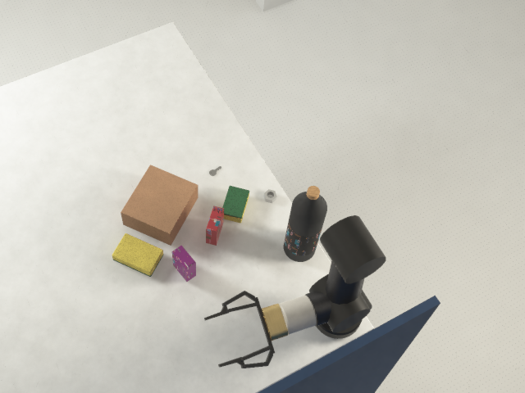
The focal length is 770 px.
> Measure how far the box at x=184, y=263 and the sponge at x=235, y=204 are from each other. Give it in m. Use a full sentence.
The box at x=184, y=263 and the sponge at x=235, y=204 sit about 0.25 metres from each other.
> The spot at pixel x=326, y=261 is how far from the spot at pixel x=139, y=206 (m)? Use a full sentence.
distance from the spot at pixel x=139, y=206 to the spot at pixel x=326, y=261 is roughly 0.52 metres
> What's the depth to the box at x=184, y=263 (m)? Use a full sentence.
Relative to the camera, the box at x=184, y=263 sits at a depth of 1.95 metres.
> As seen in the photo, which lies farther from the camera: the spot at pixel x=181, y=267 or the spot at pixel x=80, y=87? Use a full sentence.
In terms of distance to the camera, between the spot at pixel x=181, y=267 and the spot at pixel x=80, y=87 the larger belongs to the spot at pixel x=80, y=87.
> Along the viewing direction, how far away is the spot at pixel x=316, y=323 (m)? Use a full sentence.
The spot at pixel x=316, y=323 is at a depth of 1.70 metres.
